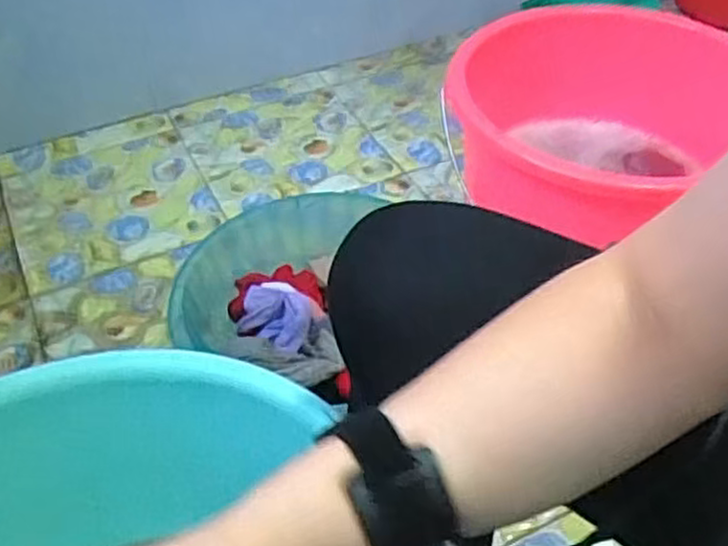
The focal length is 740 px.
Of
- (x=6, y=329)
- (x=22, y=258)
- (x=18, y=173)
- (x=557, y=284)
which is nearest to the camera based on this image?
(x=557, y=284)

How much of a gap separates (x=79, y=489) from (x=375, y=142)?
2.499ft

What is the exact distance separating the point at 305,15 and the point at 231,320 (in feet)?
2.32

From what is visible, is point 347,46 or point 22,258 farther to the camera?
point 347,46

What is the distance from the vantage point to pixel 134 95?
1.41m

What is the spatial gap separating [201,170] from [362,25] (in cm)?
50.9

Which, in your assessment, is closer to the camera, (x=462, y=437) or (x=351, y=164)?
(x=462, y=437)

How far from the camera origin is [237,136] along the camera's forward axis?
1.23 m

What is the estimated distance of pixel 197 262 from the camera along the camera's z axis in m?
0.87

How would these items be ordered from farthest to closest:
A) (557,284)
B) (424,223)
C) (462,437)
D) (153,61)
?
1. (153,61)
2. (424,223)
3. (557,284)
4. (462,437)

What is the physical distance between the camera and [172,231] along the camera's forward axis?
1083 mm

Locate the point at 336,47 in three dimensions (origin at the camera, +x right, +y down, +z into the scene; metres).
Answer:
(-0.055, -0.457, 1.500)

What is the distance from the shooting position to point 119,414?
24.81 inches

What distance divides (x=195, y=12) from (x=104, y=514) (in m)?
0.91

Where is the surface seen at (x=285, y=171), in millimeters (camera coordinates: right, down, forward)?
(-124, -160, 1175)

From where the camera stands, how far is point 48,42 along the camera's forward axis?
1.23 meters

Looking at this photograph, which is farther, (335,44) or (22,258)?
(335,44)

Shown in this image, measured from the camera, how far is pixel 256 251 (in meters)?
1.03

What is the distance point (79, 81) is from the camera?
132.8 centimetres

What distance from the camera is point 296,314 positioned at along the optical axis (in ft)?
2.78

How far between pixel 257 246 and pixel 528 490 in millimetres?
774

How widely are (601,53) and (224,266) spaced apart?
0.56 metres

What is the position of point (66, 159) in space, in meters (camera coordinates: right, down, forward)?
(-0.473, -0.181, 1.179)
